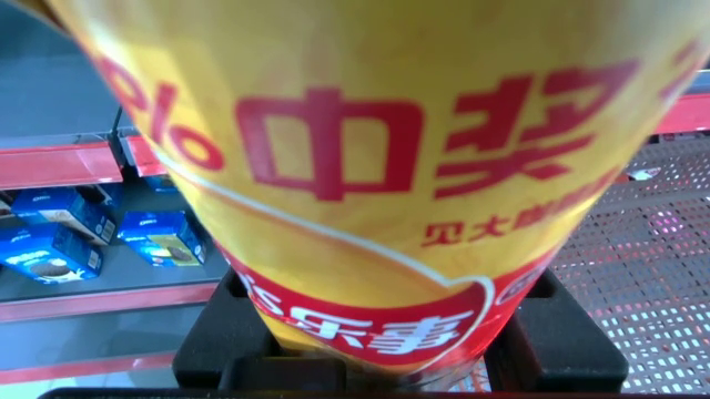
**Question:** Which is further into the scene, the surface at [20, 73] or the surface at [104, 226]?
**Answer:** surface at [104, 226]

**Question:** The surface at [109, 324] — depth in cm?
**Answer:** 72.7

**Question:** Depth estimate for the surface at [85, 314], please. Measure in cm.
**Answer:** 73.4

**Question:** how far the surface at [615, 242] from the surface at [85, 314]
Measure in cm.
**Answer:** 94.7

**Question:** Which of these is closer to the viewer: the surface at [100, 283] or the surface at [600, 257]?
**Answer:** surface at [600, 257]

